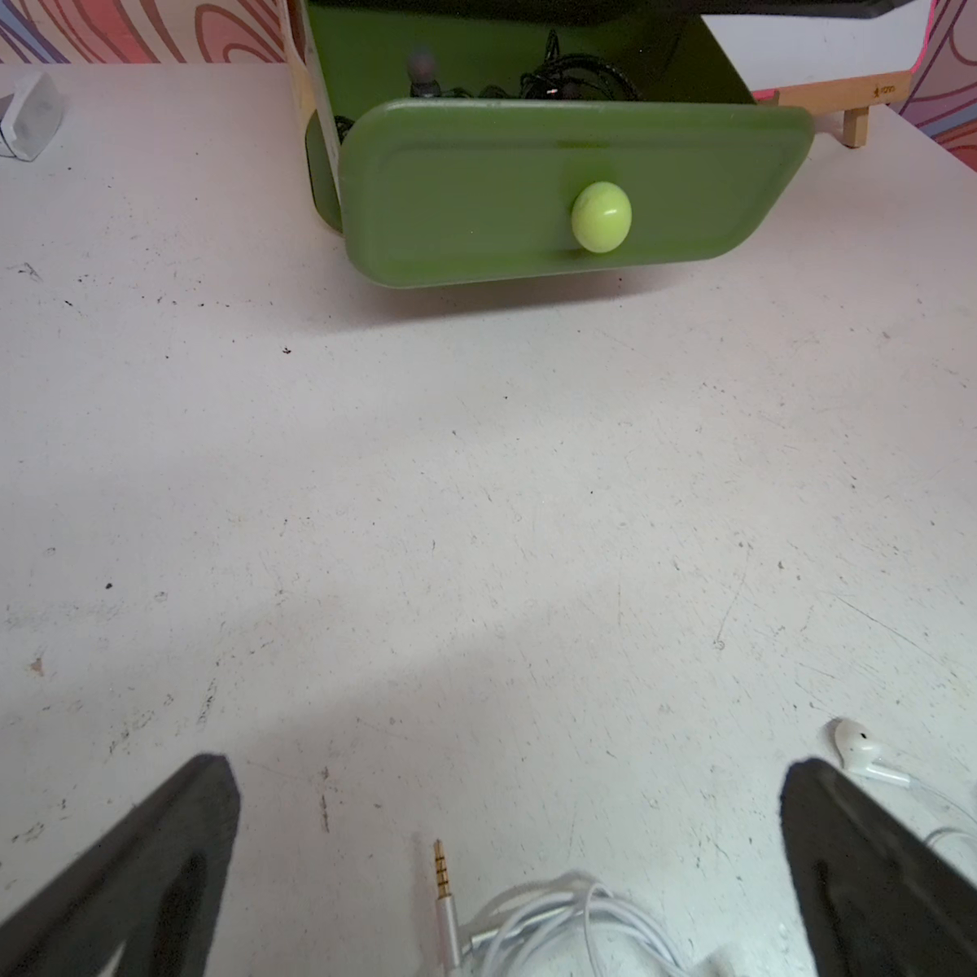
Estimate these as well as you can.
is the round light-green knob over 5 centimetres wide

No.

